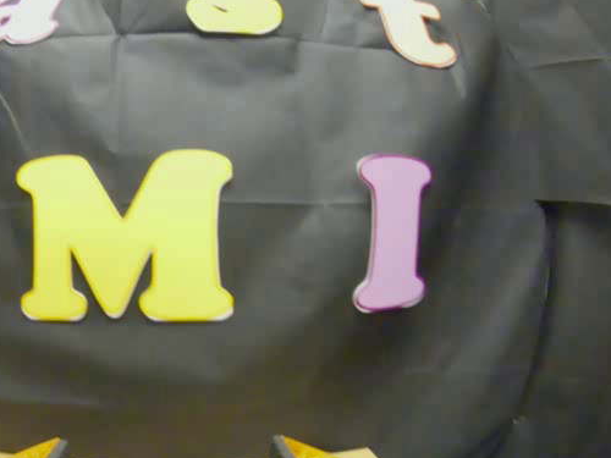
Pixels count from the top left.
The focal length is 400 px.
z offset pixel (372, 71) from pixel (225, 259): 0.151 m
z offset pixel (468, 156) from pixel (328, 374): 0.121 m
viewer distance to pixel (313, 360): 0.657 m
depth to pixel (242, 368): 0.604 m
pixel (259, 189) depth (from camera): 0.641 m
pixel (259, 189) → pixel (242, 368) length: 0.337 m
distance pixel (468, 156) to pixel (225, 259): 0.580 m
